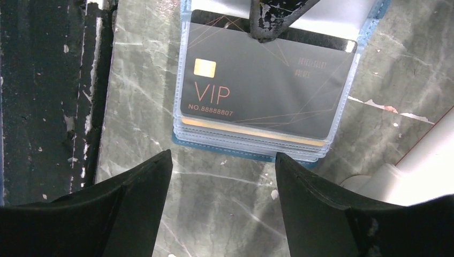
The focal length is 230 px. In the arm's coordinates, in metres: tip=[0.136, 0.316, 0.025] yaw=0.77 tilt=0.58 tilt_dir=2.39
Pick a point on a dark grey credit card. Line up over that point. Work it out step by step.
Dark grey credit card: at (265, 85)
Spot straight below the gripper: (223, 151)
Error right in the picture ≈ 0.025 m
Error up in the picture ≈ 0.046 m
Picture right, in the arm's axes = (cos(yaw), sin(yaw)) = (cos(0.77), sin(0.77)) = (0.718, 0.696)
Picture up, in the arm's axes = (-sin(yaw), cos(yaw)) = (-0.696, 0.718)
Move = error right × picture right + error up × picture up = 0.025 × (0.718, 0.696) + 0.046 × (-0.696, 0.718) = (-0.014, 0.050) m
Goal = tip + move = (0.136, 0.316) + (-0.014, 0.050) = (0.122, 0.366) m
Length of the move = √((-0.014)² + 0.050²) = 0.052 m
Already lined up (within 0.02 m)? 0.052 ≥ 0.02, so no
